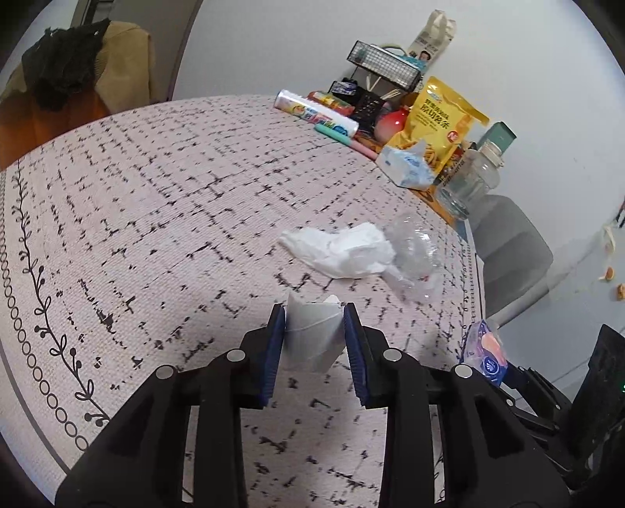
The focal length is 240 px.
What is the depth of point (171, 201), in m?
0.200
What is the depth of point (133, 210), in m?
0.173
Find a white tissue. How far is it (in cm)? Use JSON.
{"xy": [352, 253], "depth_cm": 18.4}
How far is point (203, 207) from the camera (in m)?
0.214
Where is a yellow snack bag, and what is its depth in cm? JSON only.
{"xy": [441, 117], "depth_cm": 53.1}
